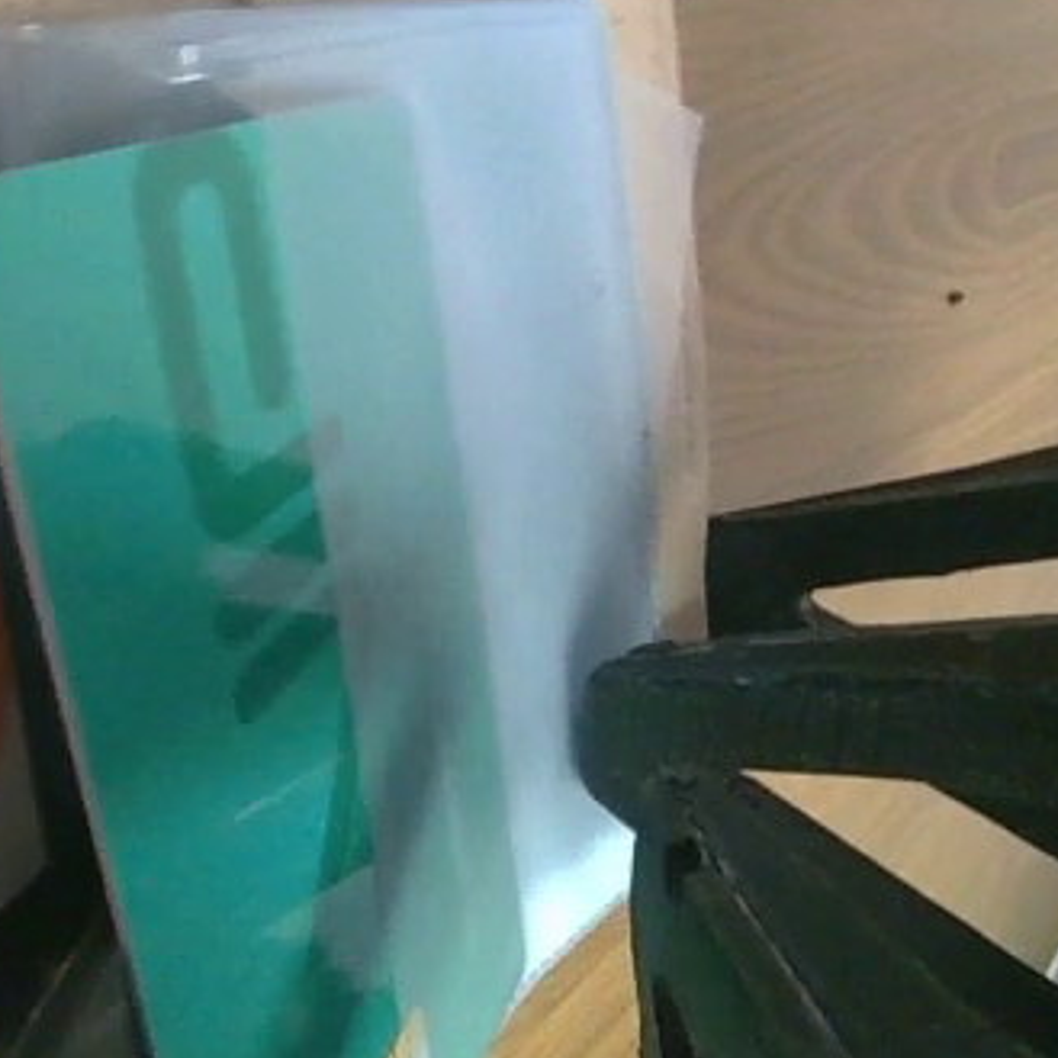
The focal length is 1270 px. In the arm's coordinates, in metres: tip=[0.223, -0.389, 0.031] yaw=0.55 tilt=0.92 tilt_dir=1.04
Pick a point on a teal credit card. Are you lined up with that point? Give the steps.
Teal credit card: pixel (204, 310)
Spot straight below the gripper: (385, 842)
Gap right in the picture ≈ -0.016 m
Gap up in the picture ≈ 0.040 m
Picture right, in the arm's axes = (cos(yaw), sin(yaw)) = (cos(0.55), sin(0.55)) = (0.853, 0.523)
Picture up, in the arm's axes = (-sin(yaw), cos(yaw)) = (-0.523, 0.853)
Move = gap right * picture right + gap up * picture up = -0.016 * (0.853, 0.523) + 0.040 * (-0.523, 0.853) = (-0.035, 0.026) m
New position = tip + move = (0.223, -0.389) + (-0.035, 0.026) = (0.188, -0.363) m
Length of the move = sqrt((-0.035)^2 + 0.026^2) = 0.044 m
Lined up (within 0.02 m)? 0.044 >= 0.02, so no
